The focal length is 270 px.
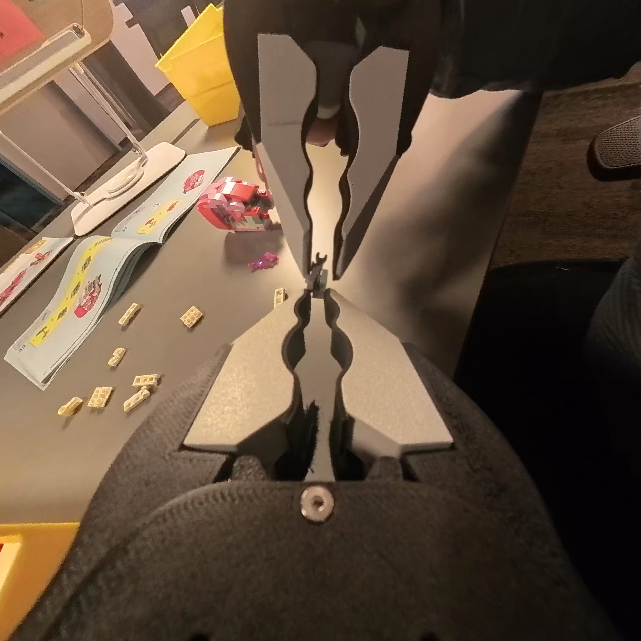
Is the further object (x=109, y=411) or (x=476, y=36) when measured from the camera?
(x=109, y=411)

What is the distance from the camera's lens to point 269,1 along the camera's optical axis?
0.11m

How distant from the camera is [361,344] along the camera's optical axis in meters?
0.10

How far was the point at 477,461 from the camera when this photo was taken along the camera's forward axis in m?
0.06

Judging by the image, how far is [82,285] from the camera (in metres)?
0.33

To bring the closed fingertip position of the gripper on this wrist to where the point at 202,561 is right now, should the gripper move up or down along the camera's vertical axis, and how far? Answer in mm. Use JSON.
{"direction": "down", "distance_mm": 54}

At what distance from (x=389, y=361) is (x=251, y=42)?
141mm

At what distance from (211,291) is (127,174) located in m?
0.42

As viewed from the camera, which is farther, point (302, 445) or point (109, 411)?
point (109, 411)

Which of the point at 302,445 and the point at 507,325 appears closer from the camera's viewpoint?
the point at 302,445

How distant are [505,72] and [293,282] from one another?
0.682 ft

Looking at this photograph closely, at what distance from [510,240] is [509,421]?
0.94 metres

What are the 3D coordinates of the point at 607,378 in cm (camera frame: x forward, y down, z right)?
(17.2, 3.7, 18.4)

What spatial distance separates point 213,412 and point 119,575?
3.3cm

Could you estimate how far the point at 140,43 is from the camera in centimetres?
323.3

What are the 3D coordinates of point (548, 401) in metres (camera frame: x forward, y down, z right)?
(0.203, 0.061, 0.172)

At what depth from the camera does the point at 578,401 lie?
19.2 centimetres

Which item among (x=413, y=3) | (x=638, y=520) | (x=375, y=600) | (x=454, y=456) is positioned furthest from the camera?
(x=638, y=520)

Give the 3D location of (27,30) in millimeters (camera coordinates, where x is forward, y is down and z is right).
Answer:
(347, -375, -379)

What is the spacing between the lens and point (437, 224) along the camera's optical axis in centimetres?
20.4

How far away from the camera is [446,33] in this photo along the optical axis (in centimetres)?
16.7

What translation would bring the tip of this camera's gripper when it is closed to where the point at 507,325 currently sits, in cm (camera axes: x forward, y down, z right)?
(9.7, 1.9, 17.3)

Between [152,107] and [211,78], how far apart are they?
2.81 m

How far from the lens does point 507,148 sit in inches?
8.61

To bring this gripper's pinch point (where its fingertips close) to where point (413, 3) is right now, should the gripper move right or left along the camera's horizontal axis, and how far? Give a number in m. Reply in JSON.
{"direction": "right", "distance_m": 0.039}

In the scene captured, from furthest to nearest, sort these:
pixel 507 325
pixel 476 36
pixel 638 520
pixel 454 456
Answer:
pixel 507 325 > pixel 476 36 > pixel 638 520 > pixel 454 456

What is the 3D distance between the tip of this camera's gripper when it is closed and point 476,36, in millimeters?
189
